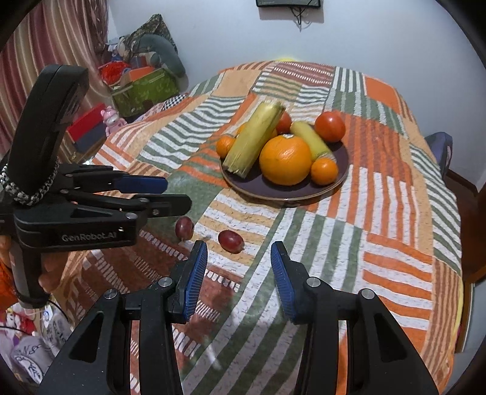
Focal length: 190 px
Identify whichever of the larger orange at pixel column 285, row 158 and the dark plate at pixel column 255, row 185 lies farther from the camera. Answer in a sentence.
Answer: Of the larger orange at pixel column 285, row 158 and the dark plate at pixel column 255, row 185, the more remote from the camera is the dark plate.
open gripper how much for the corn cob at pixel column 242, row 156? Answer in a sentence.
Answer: A grasp on the corn cob at pixel column 242, row 156 requires a jaw opening of about 1.3 inches.
